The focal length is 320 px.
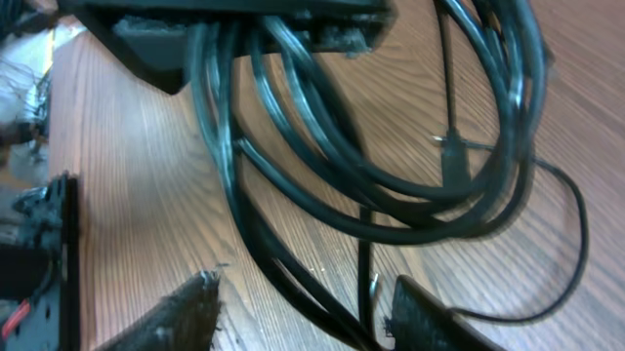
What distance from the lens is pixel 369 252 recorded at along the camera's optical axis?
0.29 metres

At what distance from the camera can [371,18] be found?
0.08 metres

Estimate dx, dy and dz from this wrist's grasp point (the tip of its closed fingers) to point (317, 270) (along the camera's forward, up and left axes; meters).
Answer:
(0.208, -0.058, -0.008)

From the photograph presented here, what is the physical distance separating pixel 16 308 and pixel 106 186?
0.550ft

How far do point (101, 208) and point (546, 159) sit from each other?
52.4 centimetres

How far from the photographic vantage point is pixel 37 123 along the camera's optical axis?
6.146 feet

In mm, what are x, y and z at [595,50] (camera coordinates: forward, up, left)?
(314, 124, -285)

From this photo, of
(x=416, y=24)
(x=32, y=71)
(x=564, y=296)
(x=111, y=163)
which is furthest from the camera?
(x=32, y=71)

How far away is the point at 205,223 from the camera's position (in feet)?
1.20

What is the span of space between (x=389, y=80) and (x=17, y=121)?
222.0 centimetres

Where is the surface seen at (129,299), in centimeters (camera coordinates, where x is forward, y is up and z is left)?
(35.3, -14.2, 20.2)

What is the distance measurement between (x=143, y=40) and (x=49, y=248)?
41.2cm

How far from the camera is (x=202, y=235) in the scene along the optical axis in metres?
0.36

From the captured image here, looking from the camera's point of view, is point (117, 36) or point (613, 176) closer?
point (117, 36)

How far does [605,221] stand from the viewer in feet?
0.82

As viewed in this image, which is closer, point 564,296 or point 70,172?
point 564,296

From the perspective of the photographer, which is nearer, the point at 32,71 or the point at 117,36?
the point at 117,36

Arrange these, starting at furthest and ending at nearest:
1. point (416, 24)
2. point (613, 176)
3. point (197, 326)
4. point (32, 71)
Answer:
point (32, 71) → point (416, 24) → point (613, 176) → point (197, 326)

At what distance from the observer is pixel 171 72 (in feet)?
0.36

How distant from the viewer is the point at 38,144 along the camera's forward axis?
180.2cm

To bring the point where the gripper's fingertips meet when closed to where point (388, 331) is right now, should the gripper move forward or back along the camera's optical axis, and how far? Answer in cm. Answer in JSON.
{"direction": "forward", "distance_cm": 16.7}

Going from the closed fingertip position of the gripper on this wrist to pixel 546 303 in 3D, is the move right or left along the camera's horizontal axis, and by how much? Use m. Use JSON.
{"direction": "right", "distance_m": 0.180}

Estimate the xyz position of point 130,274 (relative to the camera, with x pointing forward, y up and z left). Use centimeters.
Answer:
(36.7, -11.8, 20.9)

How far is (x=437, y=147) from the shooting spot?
320mm

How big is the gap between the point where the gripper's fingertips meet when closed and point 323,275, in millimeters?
214

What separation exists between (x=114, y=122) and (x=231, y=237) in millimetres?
316

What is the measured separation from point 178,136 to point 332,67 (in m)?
0.23
